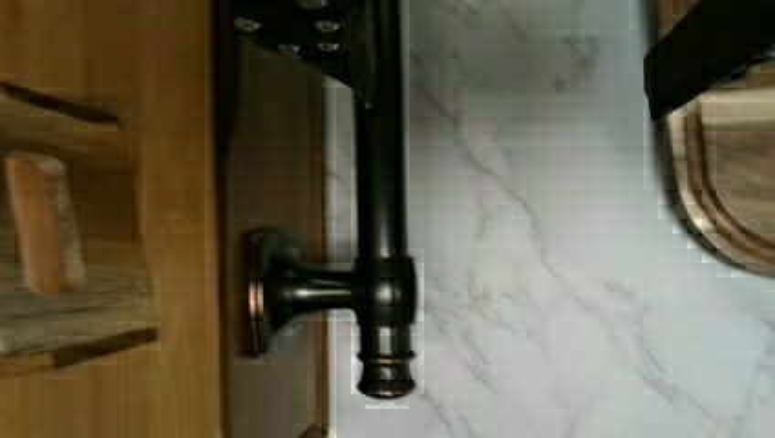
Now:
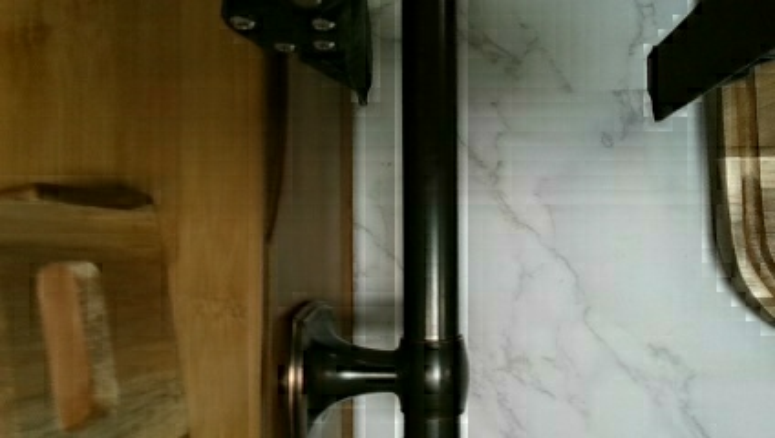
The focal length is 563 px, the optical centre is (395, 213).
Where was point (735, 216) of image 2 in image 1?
[678, 151]
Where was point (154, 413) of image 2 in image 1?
[118, 302]
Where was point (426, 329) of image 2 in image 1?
[377, 248]
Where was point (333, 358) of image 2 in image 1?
[291, 276]
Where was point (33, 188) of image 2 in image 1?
[2, 88]
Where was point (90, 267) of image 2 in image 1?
[58, 165]
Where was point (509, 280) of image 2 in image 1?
[470, 222]
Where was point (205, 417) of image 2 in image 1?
[168, 313]
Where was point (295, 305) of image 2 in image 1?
[256, 228]
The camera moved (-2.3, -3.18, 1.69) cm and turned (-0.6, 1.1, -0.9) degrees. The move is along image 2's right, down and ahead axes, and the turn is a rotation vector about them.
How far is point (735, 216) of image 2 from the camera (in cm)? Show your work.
In image 1: (678, 151)
Lens distortion: small
Without the rotation = (678, 151) rotated by (0.6, -1.1, 0.9) degrees = (666, 150)
Shift in x = 666 − 735 = -69 px
Pixels from centre = 666 − 395 = 271 px
Depth = (focal length × move right − pixels from centre × move ahead) / shift = (563 × (-2.3) − 271 × 1.69) / (-69) = (-1294.9 − 457.99) / (-69) = -1752.89 / (-69) = 25.4 cm
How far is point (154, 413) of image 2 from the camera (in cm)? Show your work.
In image 1: (118, 302)
Lens distortion: small
Without the rotation = (118, 302) rotated by (0.6, -1.1, 0.9) degrees = (104, 292)
Shift in y = 292 − 413 = -121 px
Pixels from centre = 292 − 213 = 79 px
Depth = (focal length × move down − pixels from centre × move ahead) / shift = (563 × (-3.18) − 79 × 1.69) / (-121) = (-1790.34 − 133.51) / (-121) = -1923.85 / (-121) = 15.9 cm
